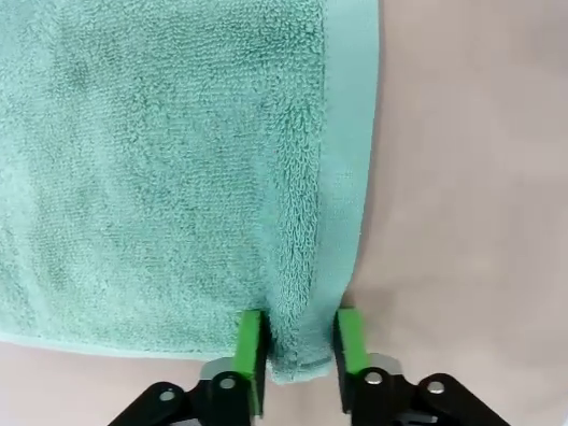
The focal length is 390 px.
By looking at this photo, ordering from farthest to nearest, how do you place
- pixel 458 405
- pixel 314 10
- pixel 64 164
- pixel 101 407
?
pixel 101 407 → pixel 64 164 → pixel 314 10 → pixel 458 405

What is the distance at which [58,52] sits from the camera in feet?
0.42

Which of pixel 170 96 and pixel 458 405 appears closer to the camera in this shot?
pixel 458 405

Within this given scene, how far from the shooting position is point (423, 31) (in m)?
0.12

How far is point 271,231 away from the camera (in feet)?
0.46

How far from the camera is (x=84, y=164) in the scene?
5.58 inches

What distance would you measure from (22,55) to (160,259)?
0.11m

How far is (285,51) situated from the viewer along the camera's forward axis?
0.402ft

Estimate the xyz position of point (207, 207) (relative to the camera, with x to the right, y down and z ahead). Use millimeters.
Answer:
(-28, -2, 142)

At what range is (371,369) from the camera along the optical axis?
10.6 centimetres

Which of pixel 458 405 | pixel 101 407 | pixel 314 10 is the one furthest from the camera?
pixel 101 407

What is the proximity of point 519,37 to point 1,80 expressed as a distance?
8.23 inches

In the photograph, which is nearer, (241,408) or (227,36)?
(241,408)

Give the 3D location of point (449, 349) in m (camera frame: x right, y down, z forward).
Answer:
(0.072, 0.059, 0.153)

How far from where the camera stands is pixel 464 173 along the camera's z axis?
13.0 cm

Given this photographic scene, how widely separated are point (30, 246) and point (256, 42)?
5.33 inches

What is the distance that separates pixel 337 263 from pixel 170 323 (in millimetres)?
78

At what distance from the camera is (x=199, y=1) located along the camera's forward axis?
0.12 m

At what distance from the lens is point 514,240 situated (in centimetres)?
13.6

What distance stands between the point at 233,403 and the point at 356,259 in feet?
0.24

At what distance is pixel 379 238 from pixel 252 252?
4.7 cm

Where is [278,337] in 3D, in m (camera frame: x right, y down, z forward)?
(-0.003, 0.049, 0.150)
